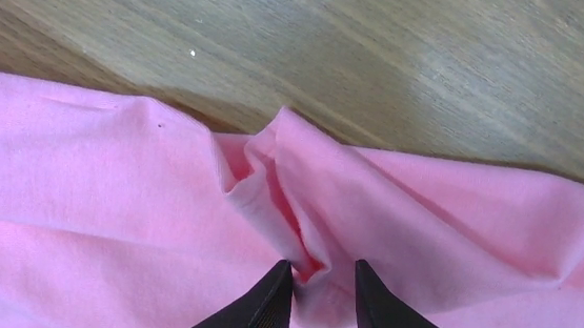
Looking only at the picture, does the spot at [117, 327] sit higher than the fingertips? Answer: No.
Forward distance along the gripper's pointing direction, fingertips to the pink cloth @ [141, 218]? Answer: 1.9 cm ahead.
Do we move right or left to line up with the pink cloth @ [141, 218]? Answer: Left, no doubt.
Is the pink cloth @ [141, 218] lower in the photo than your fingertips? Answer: No.
